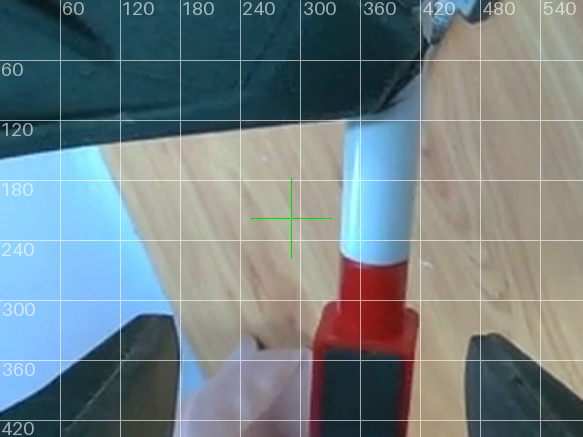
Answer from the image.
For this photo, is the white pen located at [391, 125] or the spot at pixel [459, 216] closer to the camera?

white pen located at [391, 125]

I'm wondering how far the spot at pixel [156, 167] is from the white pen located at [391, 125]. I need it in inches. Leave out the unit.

21

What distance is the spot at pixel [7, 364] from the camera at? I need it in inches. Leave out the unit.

27

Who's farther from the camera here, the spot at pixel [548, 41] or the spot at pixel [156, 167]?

spot at pixel [156, 167]

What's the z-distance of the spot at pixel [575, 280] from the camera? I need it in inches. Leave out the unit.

15

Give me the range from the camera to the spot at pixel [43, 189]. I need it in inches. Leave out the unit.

28

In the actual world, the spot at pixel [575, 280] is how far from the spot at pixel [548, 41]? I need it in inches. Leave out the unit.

4

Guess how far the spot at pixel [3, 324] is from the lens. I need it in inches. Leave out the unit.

27

